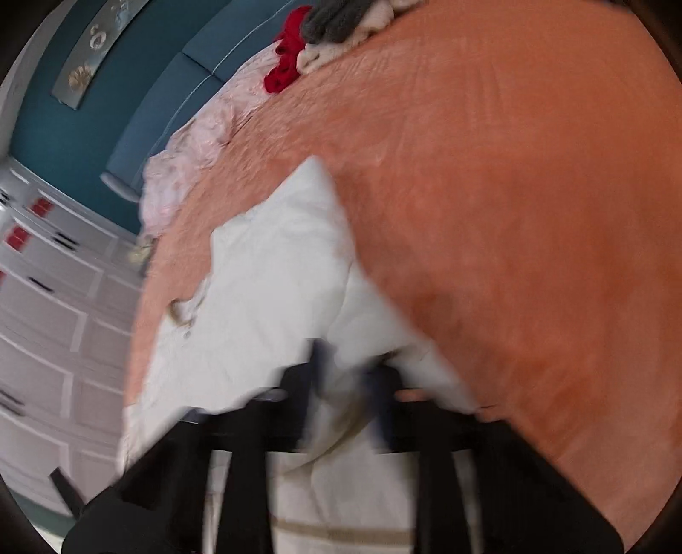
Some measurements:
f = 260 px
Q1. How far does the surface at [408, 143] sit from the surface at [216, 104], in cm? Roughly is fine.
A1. 112 cm.

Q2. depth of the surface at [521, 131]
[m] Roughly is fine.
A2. 0.13 m.

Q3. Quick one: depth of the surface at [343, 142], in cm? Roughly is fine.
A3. 28 cm.

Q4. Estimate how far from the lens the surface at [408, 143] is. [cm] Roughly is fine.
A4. 20 cm.

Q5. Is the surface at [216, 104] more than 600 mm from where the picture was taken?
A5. Yes.

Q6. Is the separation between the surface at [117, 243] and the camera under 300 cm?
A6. Yes.

